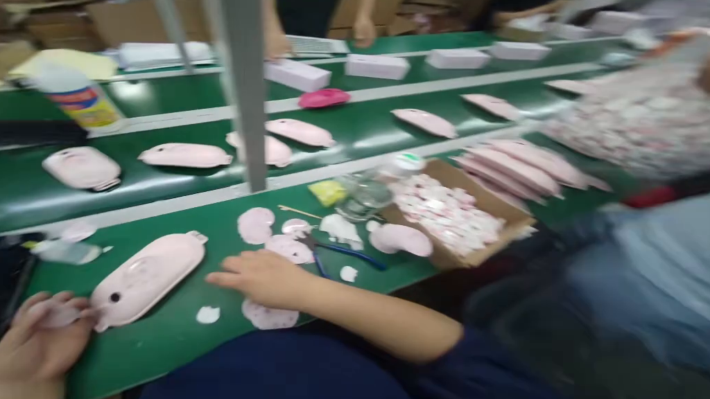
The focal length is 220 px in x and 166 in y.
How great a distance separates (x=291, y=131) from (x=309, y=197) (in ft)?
0.846

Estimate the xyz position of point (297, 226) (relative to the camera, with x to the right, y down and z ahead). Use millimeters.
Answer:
(-109, 70, 409)

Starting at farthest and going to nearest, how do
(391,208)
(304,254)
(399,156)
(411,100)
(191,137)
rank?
(411,100)
(191,137)
(391,208)
(304,254)
(399,156)

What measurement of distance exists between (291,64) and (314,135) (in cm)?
41.1

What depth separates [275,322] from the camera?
0.311m

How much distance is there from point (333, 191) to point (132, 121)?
22.44 inches

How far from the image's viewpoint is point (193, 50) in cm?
47.7

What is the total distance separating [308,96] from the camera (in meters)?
0.684

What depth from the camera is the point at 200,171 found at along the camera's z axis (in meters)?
0.418

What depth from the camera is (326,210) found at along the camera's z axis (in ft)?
1.474

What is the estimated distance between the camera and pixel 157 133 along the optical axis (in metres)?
0.494

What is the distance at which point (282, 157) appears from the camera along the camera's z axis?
19.48 inches

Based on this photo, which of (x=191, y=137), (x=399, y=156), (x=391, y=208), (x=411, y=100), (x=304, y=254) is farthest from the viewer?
(x=411, y=100)

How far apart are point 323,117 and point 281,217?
1.493 ft

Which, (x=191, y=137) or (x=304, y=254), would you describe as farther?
(x=191, y=137)

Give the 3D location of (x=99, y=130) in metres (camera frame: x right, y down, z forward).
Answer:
(-0.621, -0.227, 0.364)

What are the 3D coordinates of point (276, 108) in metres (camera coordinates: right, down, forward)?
(-0.230, -0.369, 0.613)

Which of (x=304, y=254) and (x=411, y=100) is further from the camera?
(x=411, y=100)

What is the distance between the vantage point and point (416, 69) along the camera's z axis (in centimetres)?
130.1

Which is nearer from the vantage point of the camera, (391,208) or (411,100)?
(391,208)

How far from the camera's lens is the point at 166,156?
1.254ft

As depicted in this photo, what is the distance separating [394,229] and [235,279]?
0.298m

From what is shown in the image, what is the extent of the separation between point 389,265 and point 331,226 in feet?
0.427
